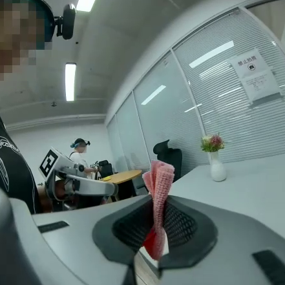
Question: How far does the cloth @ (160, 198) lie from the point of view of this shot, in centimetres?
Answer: 8.7 centimetres

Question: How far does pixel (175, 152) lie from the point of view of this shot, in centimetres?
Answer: 117.9 centimetres

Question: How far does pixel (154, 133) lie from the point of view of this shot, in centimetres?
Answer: 168.2 centimetres

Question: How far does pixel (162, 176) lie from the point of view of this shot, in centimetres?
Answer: 9.2 centimetres

